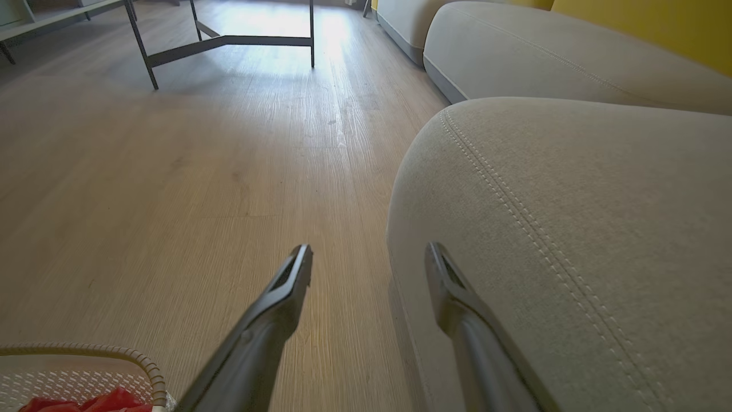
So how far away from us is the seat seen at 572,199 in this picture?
17.8 cm.

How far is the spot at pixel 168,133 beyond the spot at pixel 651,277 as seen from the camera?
71.6 cm.

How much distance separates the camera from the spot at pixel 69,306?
44.5 cm.

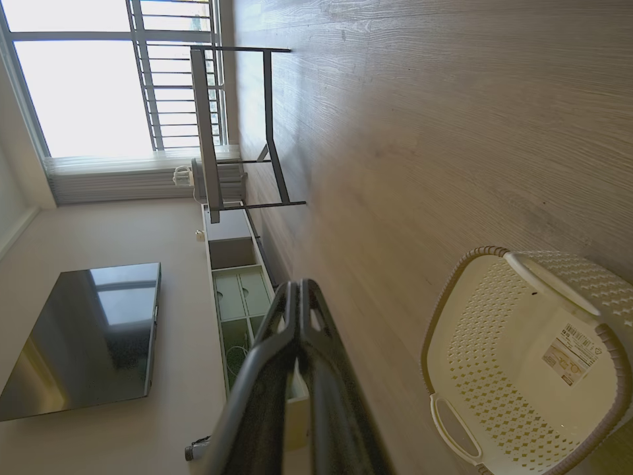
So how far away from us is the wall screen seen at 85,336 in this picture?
181.7 cm.

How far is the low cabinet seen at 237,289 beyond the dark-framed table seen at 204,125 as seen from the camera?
52.5 cm.

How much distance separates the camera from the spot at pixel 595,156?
41.4 cm.

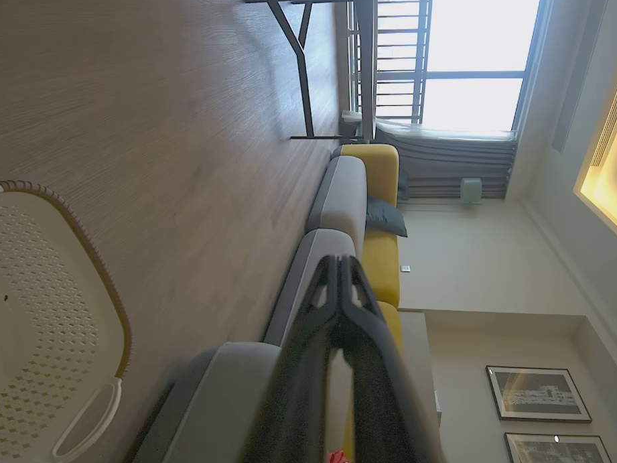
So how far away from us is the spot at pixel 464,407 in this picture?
215.8 cm.

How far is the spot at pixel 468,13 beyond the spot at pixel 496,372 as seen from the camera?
70.7 cm.

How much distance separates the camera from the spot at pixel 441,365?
243.3 cm.

